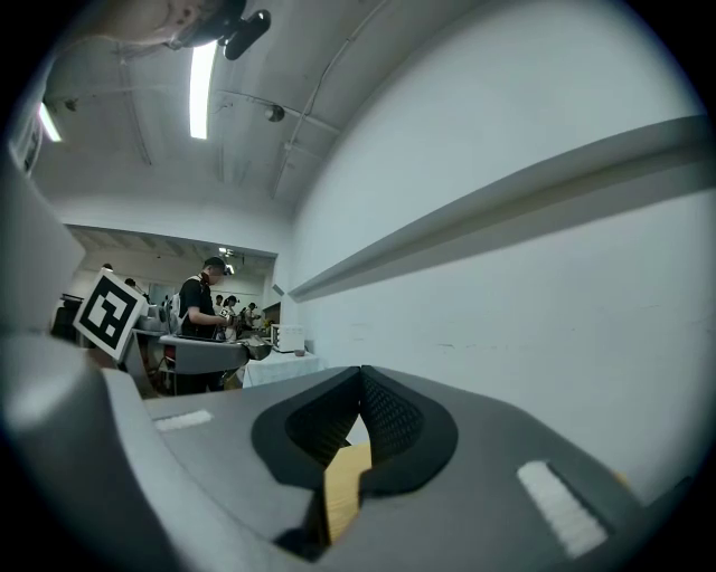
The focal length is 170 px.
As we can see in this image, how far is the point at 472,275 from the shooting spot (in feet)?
1.841

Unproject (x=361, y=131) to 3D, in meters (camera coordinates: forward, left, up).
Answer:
(1.074, -0.006, 1.199)

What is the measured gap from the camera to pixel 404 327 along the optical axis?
80.0 centimetres

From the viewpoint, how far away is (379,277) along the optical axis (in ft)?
3.239

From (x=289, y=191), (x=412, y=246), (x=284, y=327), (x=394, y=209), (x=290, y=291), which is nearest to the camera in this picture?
(x=394, y=209)

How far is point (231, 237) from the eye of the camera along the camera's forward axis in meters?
2.076

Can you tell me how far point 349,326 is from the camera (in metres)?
1.197

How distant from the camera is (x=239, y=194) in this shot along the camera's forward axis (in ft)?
7.210

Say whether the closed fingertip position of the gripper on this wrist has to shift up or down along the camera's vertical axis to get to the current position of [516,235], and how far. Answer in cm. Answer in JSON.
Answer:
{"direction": "up", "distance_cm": 21.1}

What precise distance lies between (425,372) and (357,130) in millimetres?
1784

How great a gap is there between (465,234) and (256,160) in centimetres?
279.3

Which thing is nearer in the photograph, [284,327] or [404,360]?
[404,360]

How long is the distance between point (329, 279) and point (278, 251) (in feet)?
4.618

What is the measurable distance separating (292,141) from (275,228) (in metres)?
1.384

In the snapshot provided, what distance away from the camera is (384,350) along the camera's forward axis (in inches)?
35.09

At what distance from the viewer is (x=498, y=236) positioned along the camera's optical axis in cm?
48.8

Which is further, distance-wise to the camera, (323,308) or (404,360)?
(323,308)

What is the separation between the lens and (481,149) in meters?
0.395

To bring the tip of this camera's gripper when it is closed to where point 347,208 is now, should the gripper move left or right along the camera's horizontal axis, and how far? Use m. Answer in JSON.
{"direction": "left", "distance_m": 0.086}

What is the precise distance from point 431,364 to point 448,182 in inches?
28.31

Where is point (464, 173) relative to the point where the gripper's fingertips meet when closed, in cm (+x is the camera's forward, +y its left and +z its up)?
(34.4, -35.0, 41.3)

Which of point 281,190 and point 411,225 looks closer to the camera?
point 411,225

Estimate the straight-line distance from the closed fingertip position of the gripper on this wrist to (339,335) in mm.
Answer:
1265

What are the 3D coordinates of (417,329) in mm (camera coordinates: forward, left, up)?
(737, -260, -215)

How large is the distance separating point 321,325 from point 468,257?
1.390 metres

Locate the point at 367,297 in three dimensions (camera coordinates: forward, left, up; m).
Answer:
(1.067, -0.041, -0.099)

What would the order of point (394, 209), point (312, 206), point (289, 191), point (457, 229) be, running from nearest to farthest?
point (457, 229), point (394, 209), point (312, 206), point (289, 191)
